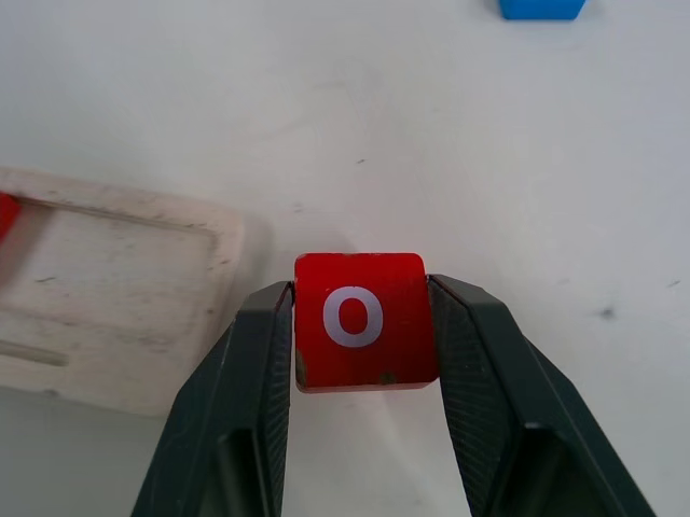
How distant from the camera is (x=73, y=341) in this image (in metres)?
0.111

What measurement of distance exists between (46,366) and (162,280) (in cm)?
3.5

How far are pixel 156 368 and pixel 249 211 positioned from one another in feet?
0.178

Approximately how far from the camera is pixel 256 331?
72 millimetres

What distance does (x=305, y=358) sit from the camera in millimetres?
94

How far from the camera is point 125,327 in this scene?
11.4 cm

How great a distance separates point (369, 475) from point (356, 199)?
0.082 meters

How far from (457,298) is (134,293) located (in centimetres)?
8.9

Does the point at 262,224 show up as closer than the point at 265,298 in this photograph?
No

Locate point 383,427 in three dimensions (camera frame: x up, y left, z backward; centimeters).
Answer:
(-4.3, -1.1, -10.7)

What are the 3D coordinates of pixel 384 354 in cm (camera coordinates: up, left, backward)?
(-2.2, -1.0, -9.5)

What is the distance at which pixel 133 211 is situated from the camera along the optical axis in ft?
0.410

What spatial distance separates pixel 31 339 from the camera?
111mm

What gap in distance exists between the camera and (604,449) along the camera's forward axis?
59mm

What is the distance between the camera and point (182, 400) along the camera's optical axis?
63 millimetres

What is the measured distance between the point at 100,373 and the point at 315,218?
0.074 m

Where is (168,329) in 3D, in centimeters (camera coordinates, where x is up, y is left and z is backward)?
(-1.9, 4.6, -11.4)

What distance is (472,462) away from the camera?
70mm

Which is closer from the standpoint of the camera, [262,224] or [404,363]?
[404,363]

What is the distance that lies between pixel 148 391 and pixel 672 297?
154mm
